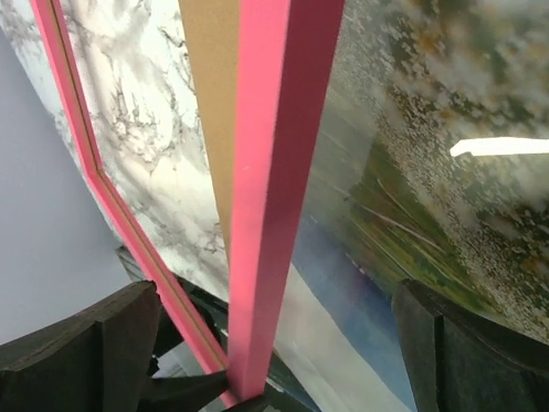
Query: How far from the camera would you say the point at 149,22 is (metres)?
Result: About 0.286 m
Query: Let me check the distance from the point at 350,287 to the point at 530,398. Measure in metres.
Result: About 0.167 m
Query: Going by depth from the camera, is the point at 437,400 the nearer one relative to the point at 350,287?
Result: Yes
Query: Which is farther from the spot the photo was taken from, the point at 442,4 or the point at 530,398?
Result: The point at 442,4
